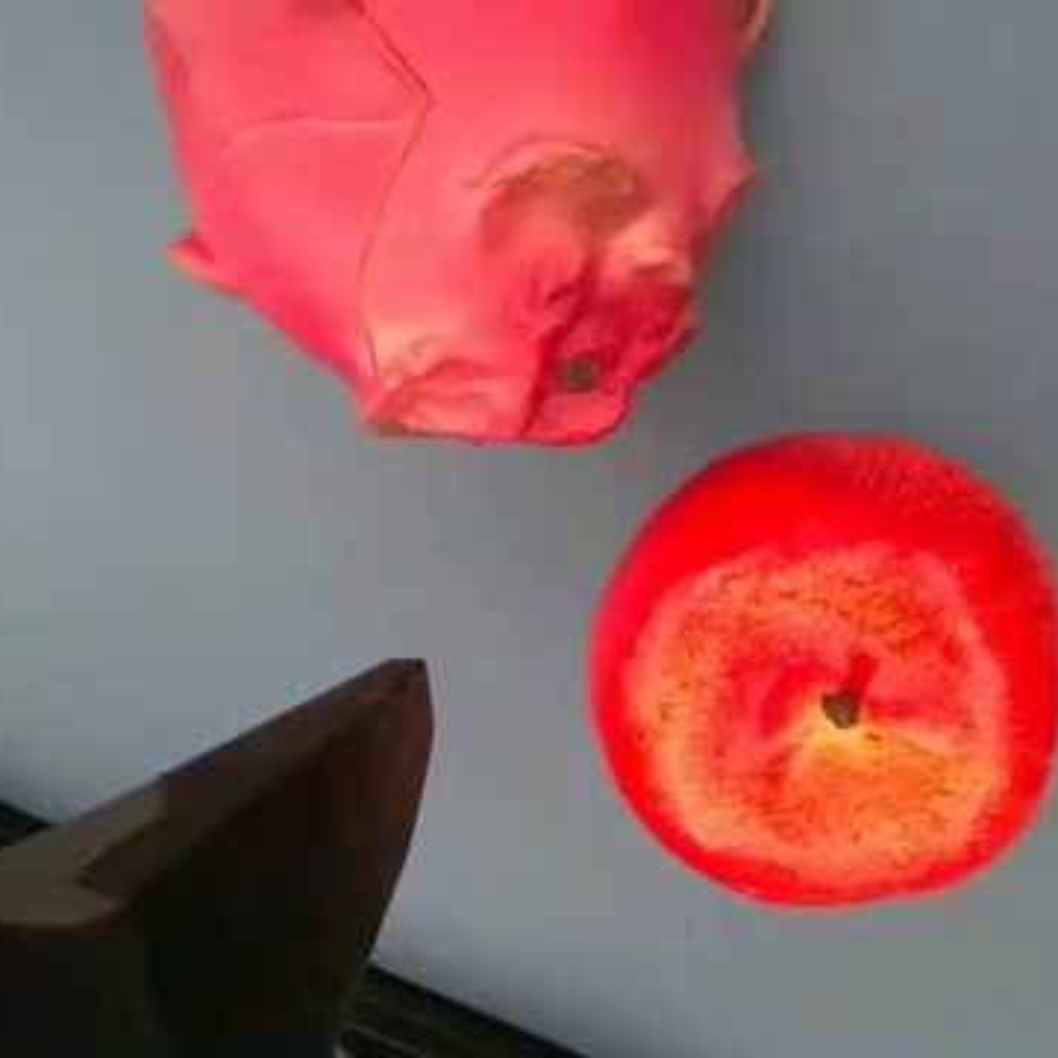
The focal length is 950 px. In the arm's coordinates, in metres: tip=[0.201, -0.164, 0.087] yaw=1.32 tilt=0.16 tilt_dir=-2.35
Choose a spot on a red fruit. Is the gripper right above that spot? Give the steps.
Red fruit: at (827, 650)
Going straight down, the gripper lands at: (767, 626)
Offset right in the image ≈ 0.008 m
Offset up in the image ≈ -0.003 m
Image right, in the arm's axes = (cos(yaw), sin(yaw)) = (cos(1.32), sin(1.32)) = (0.248, 0.969)
Image up, in the arm's axes = (-sin(yaw), cos(yaw)) = (-0.969, 0.248)
Move = offset right × image right + offset up × image up = 0.008 × (0.248, 0.969) + (-0.003) × (-0.969, 0.248) = (0.005, 0.007) m
New position = tip + move = (0.201, -0.164) + (0.005, 0.007) = (0.206, -0.157) m
Distance to move = √(0.005² + 0.007²) = 0.009 m
Lined up (within 0.02 m)? 0.009 < 0.02, so yes
